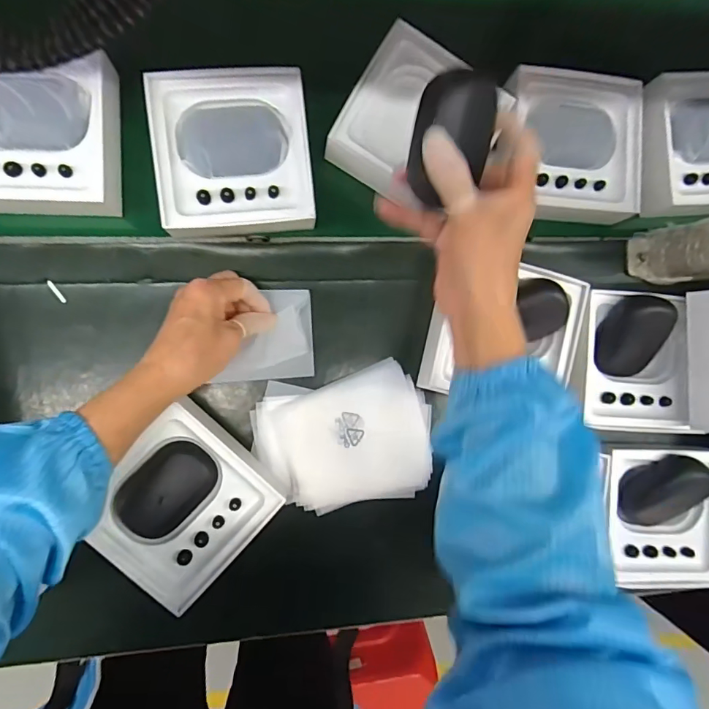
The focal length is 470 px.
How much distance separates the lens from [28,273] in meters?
0.42

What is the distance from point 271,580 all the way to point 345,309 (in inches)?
13.28

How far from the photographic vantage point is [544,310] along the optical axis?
1.401 ft

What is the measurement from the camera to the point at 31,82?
15.40 inches

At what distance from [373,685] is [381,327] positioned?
0.60 metres

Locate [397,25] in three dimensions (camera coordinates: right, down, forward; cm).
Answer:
(4.1, -30.6, 43.4)

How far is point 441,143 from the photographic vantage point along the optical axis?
277 millimetres

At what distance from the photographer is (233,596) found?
53.6 cm

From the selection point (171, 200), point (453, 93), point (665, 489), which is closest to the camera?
point (453, 93)

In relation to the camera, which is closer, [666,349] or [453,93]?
[453,93]

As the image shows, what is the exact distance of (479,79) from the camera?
275 mm

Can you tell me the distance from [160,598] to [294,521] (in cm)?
19.1

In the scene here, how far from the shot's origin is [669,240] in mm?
480

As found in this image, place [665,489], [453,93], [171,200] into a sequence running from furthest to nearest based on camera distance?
[665,489] > [171,200] > [453,93]

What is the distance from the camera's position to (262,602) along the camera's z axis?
1.787 feet

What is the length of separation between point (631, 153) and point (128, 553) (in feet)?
2.00

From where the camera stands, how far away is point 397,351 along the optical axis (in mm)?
476

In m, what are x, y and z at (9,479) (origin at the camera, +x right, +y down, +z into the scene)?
(-0.199, 0.072, 0.269)

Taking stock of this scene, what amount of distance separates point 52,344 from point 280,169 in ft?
0.87

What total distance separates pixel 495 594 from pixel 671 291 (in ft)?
1.19

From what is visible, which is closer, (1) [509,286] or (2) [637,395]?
(1) [509,286]

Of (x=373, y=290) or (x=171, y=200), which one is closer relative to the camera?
(x=171, y=200)

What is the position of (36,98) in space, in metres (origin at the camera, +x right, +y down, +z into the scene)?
(-0.268, -0.216, 0.393)
